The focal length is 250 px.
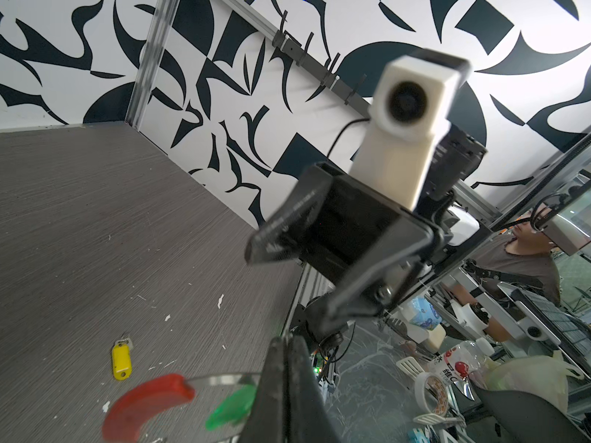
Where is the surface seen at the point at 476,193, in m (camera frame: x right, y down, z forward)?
(0.457, -0.067, 0.647)

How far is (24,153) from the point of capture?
1.574 feet

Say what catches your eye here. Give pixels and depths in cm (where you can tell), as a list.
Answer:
- yellow key [121,360]: 35.5 cm
- green key [230,406]
- red sleeve [148,399]

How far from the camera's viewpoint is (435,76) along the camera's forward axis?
115 mm

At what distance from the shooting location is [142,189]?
604 mm

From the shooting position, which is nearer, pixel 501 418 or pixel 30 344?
pixel 30 344

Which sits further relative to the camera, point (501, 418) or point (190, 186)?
point (501, 418)

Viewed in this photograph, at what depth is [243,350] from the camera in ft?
1.603

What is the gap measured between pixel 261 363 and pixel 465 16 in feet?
2.630

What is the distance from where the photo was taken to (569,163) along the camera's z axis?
0.569m

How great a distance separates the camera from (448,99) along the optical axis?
0.121 m

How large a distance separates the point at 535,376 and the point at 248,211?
1.361 m

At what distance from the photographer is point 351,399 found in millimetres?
560

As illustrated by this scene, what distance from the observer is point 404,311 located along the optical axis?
2.635 ft

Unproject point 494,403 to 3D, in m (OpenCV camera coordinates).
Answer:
(0.861, 0.742, 1.146)

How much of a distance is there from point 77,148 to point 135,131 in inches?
8.24

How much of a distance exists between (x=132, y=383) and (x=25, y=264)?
9.34 inches

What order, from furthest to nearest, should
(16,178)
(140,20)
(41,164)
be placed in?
(140,20) → (41,164) → (16,178)
